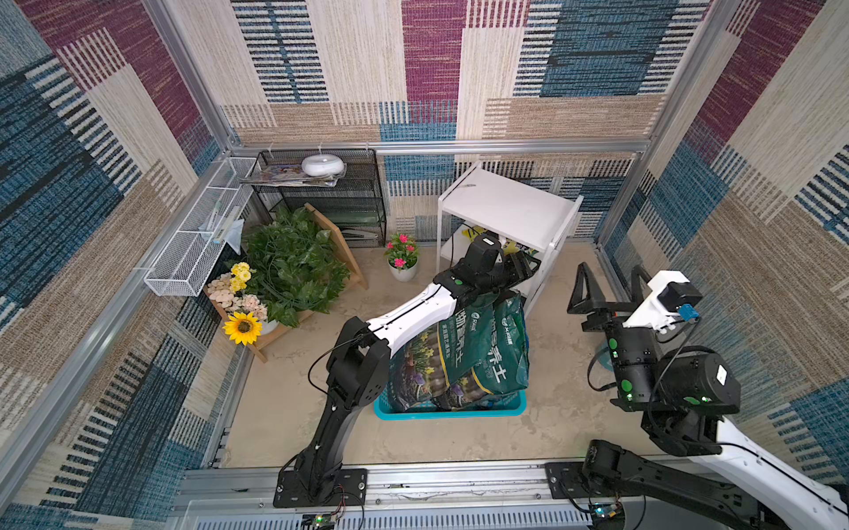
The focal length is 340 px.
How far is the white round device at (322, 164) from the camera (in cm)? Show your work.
Real span ≈ 11.5 cm
Edge pixels: (300, 164), (344, 164)
Apparent span = 344 − 300 = 44 px
Distance = focal length × real span / apparent span = 340 × 11.5 / 44 = 88.9 cm
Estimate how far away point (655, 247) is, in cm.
98.0
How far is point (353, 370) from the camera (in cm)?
55.0
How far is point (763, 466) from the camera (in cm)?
43.2
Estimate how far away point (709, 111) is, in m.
0.78
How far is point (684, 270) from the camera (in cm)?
87.2
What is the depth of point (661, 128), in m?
0.91
